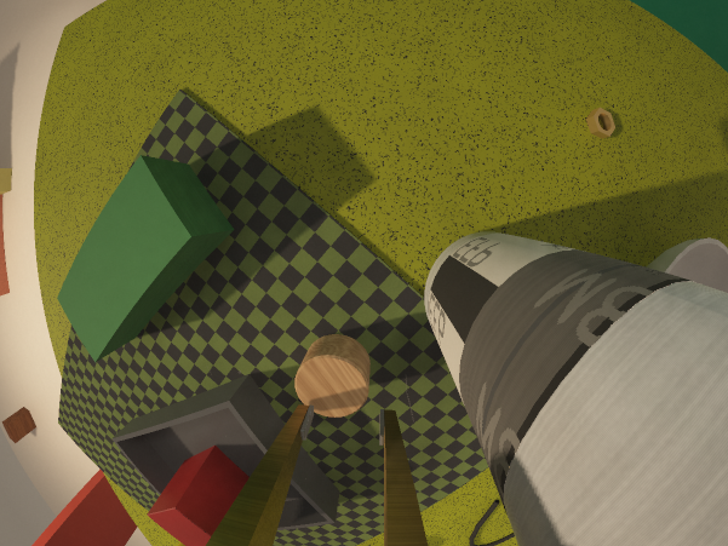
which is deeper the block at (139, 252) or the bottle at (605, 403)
block
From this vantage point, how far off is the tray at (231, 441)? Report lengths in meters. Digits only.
0.18
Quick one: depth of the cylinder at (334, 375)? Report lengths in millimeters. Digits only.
142
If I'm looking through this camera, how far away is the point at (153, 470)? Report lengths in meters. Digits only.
0.18
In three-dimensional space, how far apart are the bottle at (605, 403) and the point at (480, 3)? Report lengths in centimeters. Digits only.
21
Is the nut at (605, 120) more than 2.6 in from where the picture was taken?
yes
